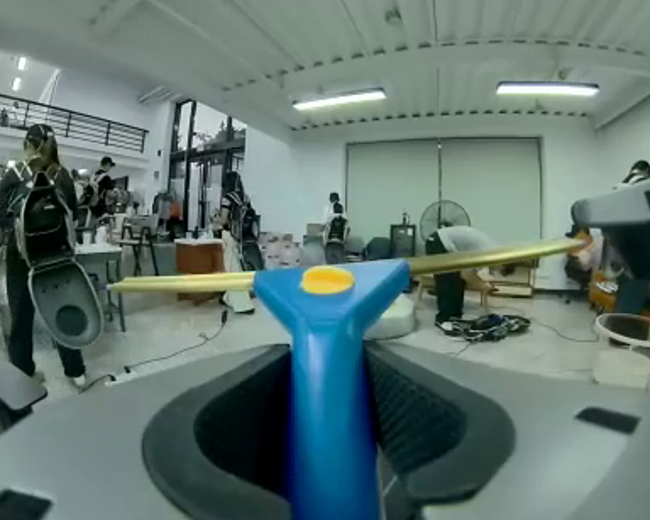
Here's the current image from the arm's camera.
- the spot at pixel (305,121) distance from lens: 422.7 cm
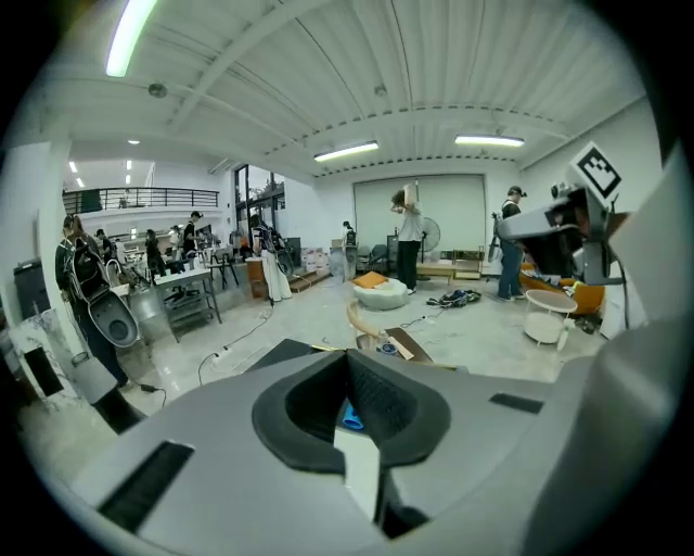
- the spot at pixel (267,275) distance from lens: 264.9 cm
